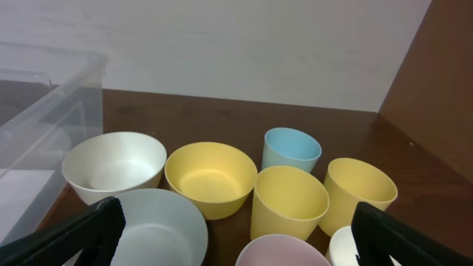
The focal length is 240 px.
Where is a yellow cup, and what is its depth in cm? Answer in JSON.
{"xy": [291, 200], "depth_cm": 28.2}
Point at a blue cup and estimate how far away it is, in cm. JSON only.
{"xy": [293, 148], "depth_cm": 35.3}
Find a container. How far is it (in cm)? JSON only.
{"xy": [49, 77], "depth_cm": 35.5}
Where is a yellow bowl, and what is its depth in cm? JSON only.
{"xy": [211, 172], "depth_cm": 36.5}
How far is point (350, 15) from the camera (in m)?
0.54
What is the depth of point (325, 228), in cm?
29.5
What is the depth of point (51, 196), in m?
0.28
